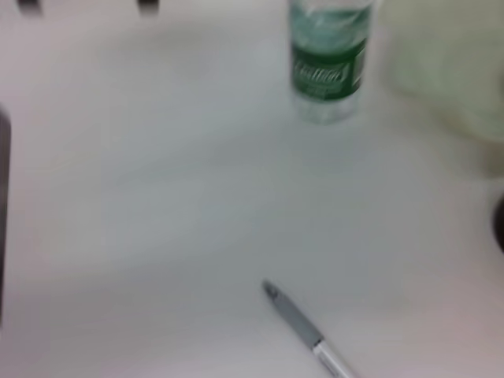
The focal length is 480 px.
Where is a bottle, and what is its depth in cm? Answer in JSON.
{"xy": [329, 29], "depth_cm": 33.1}
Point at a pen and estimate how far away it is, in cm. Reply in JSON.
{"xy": [307, 331], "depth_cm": 30.9}
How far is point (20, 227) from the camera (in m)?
0.365
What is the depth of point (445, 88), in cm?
41.4
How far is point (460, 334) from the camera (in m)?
0.306
